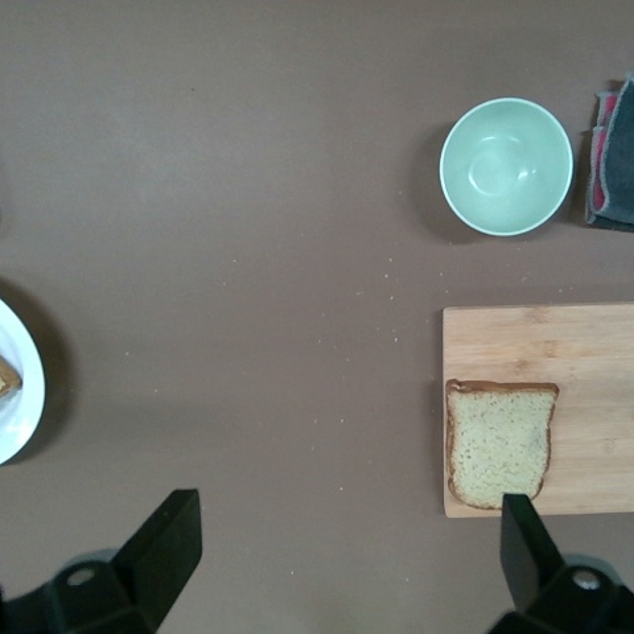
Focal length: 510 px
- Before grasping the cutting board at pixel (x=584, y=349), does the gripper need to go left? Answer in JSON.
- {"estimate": false}
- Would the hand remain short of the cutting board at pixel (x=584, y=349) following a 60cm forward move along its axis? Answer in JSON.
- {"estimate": false}
